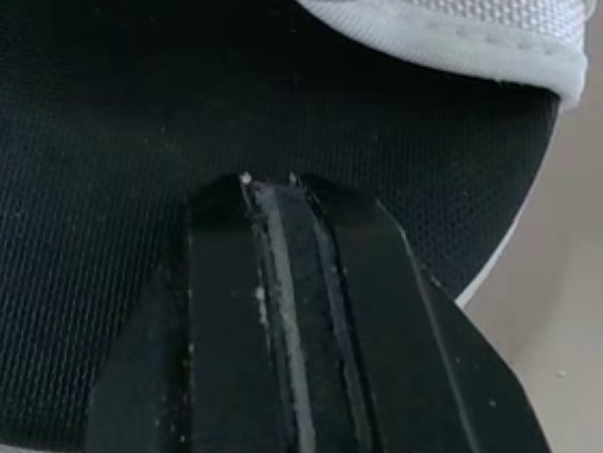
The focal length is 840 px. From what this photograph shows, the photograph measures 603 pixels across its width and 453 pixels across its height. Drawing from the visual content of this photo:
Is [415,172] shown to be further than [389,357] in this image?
Yes

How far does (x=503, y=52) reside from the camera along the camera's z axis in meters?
0.110

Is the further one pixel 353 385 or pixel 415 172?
pixel 415 172

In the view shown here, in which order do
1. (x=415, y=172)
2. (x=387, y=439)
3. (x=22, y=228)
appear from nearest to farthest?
(x=387, y=439), (x=22, y=228), (x=415, y=172)

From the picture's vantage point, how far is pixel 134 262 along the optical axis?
9.4cm

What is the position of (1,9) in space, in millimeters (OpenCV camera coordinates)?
(-36, -26, 96)

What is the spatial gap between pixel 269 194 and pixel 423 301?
0.067ft

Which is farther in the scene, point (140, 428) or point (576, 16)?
point (576, 16)

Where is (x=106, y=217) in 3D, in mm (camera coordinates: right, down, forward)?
(-22, -1, 94)

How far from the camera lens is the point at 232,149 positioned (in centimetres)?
10.3

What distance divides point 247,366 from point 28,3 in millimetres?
59

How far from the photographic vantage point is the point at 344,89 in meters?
0.111

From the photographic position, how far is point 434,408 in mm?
62

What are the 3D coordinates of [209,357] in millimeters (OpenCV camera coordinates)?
(-7, 9, 62)

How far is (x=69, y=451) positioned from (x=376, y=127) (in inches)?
2.16

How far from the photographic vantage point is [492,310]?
123 millimetres

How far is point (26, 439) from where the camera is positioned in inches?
3.44

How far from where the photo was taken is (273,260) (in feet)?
0.233

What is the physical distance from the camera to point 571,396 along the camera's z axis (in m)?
0.120

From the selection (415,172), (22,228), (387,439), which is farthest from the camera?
(415,172)

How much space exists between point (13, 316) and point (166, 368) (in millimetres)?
31

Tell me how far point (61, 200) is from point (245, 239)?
0.030 meters

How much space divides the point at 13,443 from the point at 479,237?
0.063 meters
